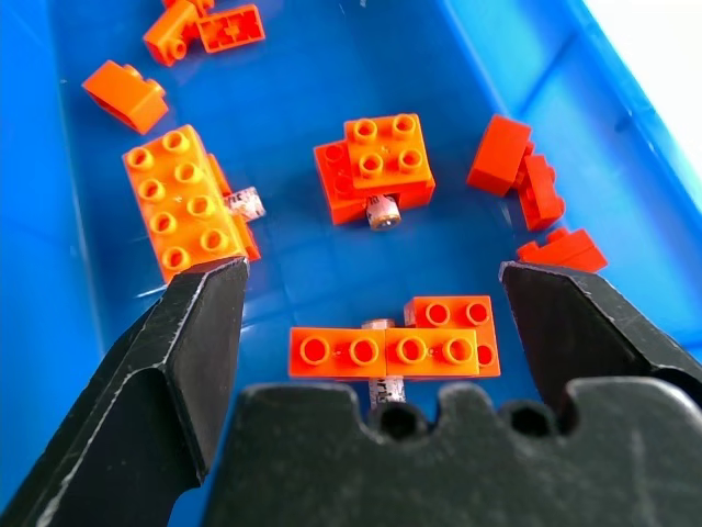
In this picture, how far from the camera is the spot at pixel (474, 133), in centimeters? about 19 cm
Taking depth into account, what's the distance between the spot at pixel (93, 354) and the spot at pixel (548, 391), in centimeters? about 15 cm
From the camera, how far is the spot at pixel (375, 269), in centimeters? about 18 cm
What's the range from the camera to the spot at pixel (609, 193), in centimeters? about 16 cm
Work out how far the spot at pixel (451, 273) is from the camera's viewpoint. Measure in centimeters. about 17 cm
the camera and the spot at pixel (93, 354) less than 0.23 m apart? yes
